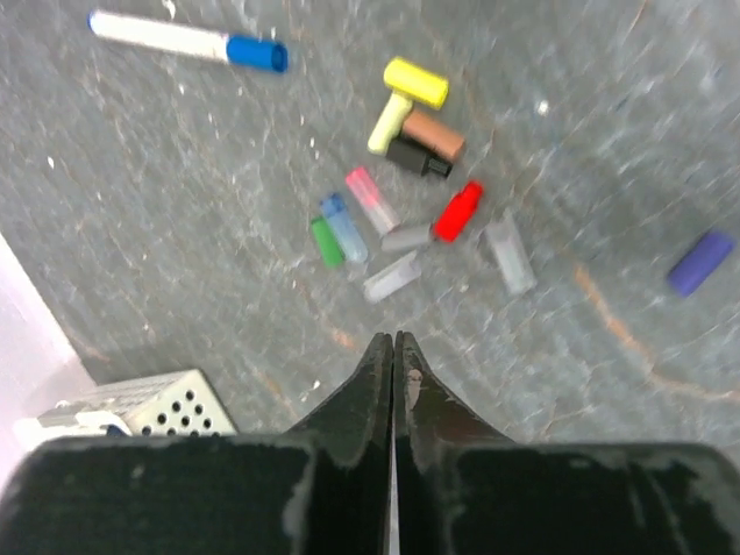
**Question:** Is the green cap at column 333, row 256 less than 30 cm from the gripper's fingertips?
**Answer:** Yes.

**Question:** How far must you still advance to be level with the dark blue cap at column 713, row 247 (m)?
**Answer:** Something like 0.068 m.

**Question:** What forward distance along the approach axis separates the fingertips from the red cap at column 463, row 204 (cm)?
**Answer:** Around 11.2 cm to go.

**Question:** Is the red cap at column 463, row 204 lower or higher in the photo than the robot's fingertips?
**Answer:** In the photo, the red cap at column 463, row 204 appears higher than the robot's fingertips.

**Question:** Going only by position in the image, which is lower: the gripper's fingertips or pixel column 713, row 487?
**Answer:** In the image, pixel column 713, row 487 appears lower than the gripper's fingertips.

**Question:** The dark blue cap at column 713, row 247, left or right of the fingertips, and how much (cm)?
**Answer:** Best guess: 13.9 cm right.

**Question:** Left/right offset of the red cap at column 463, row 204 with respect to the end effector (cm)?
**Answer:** Roughly 3.4 cm right.

